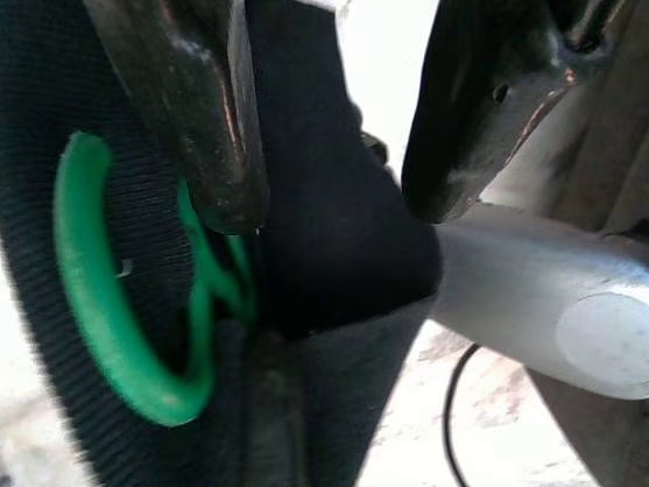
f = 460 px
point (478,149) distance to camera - 0.07 metres
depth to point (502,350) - 0.28 metres
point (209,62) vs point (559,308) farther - Point (559,308)
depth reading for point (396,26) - 0.74 metres
